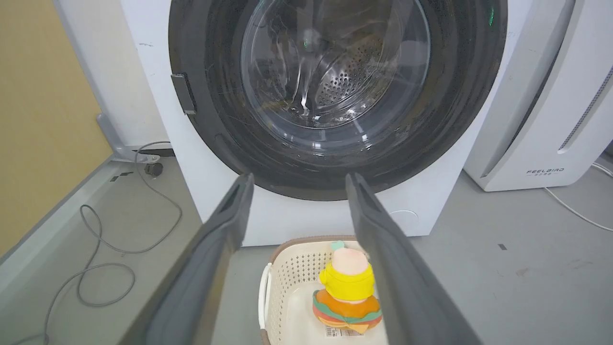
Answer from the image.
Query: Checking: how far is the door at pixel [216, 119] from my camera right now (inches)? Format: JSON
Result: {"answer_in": 15.2}
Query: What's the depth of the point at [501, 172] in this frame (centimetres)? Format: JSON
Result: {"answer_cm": 75.1}
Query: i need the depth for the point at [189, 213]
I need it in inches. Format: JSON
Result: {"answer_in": 31.0}
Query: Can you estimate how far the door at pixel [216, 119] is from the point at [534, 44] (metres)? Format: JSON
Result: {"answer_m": 0.813}
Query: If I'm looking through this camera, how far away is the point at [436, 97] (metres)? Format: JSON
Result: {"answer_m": 0.378}
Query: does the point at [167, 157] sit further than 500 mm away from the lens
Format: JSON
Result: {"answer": true}
